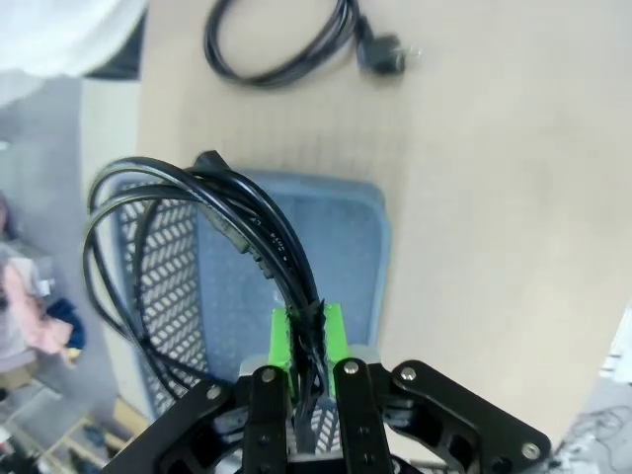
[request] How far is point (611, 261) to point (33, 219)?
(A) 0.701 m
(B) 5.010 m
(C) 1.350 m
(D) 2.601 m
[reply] D
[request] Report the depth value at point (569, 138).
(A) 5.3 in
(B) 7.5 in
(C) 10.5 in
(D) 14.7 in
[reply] C
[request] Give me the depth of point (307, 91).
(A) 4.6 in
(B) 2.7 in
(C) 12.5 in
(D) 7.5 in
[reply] C
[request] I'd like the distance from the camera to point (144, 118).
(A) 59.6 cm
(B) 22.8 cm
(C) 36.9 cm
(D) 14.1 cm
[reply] C
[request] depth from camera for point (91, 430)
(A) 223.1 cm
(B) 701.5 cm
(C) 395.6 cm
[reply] A
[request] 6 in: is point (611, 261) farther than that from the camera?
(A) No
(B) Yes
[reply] B
